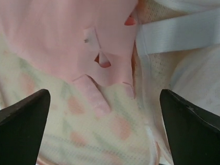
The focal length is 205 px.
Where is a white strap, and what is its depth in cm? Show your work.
Location: (203, 26)
Edges: (204, 11), (212, 45)
Size in the image = √((212 − 204)² + (45 − 11)²) = 35 px
Physical size ≈ 2.8 cm
Depth = focal length × physical size / size in the image = 205 × 2.8 / 35 = 16.4 cm
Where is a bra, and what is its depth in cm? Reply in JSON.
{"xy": [47, 0], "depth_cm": 18.5}
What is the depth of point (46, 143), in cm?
25.6
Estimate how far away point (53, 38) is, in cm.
19.7
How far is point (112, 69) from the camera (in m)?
0.190
